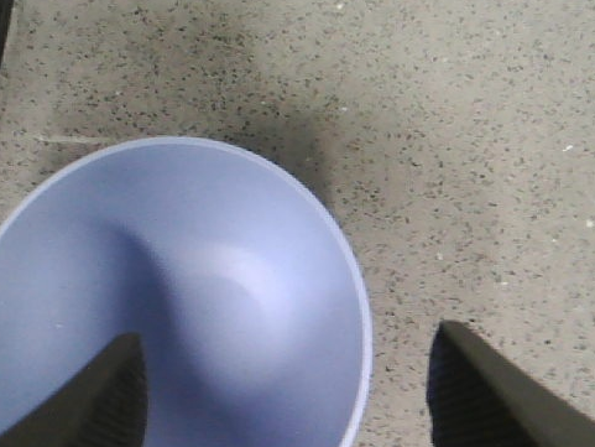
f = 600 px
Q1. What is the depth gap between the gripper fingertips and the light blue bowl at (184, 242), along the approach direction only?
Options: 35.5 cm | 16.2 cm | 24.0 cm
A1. 16.2 cm

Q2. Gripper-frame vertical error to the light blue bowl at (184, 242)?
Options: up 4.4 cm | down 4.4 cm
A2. down 4.4 cm

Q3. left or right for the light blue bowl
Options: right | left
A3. left

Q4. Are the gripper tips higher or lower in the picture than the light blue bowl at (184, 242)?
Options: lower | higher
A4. lower

